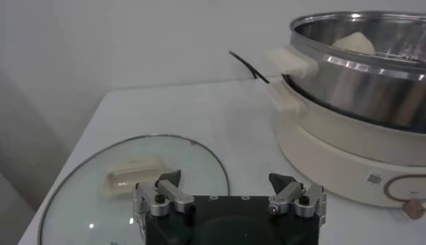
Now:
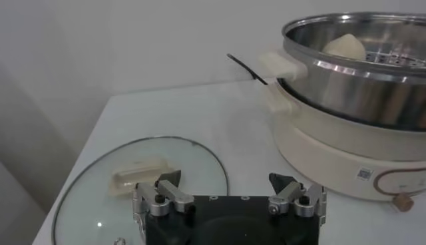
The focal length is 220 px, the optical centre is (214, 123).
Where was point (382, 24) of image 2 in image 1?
[392, 24]
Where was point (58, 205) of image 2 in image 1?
[46, 205]
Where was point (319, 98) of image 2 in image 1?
[327, 97]
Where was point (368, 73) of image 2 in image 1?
[382, 70]
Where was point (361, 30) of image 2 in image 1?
[369, 29]
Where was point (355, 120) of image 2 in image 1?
[367, 120]
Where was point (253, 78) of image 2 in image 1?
[255, 77]
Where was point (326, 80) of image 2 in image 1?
[336, 77]
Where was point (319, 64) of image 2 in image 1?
[329, 59]
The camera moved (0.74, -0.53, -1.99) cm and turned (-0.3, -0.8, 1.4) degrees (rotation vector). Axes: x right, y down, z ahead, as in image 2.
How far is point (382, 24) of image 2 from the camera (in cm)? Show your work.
Match in image 1: (392, 24)
Lens distortion: small
With the camera's turn undone = (392, 24) rotated by (0.3, 0.8, -1.4) degrees = (395, 17)
Parallax in x = 395 - 382 = 13 px
Pixels from centre = 395 - 214 = 181 px
Depth = (focal length · move right - pixels from centre · move ahead) / parallax = (220 · 0.74 - 181 · (-1.99)) / 13 = (162.8 - (-360.19)) / 13 = 522.99 / 13 = 40.2 cm
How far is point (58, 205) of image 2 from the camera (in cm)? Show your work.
Match in image 1: (46, 205)
Lens distortion: small
With the camera's turn undone = (46, 205) rotated by (0.3, 0.8, -1.4) degrees = (53, 207)
Parallax in x = 53 - 58 = -5 px, too small to triangulate
Depth ≈ 36.0 cm
